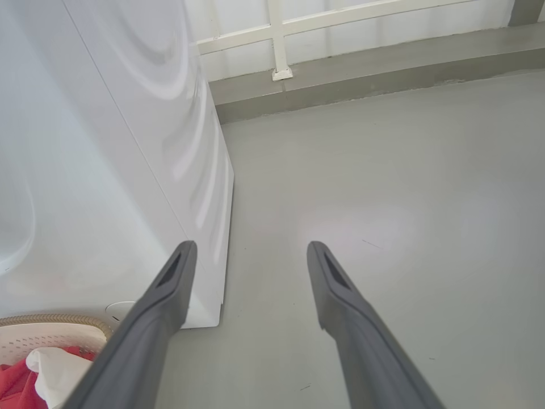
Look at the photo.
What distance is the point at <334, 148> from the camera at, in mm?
The point at <334, 148> sits 846 mm from the camera.
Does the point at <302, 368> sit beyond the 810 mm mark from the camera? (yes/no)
no
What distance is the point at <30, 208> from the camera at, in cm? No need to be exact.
The z-distance from the camera to the point at <30, 208> is 25 cm.
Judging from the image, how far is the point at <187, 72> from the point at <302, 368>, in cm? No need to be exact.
Straight-line distance, the point at <187, 72> to the point at <302, 368>: 52 cm.
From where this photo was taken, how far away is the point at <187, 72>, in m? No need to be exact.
The point at <187, 72> lies at roughly 0.48 m from the camera.
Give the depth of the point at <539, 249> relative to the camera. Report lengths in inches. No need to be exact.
In this image, the depth of the point at <539, 249> is roughly 20 in.
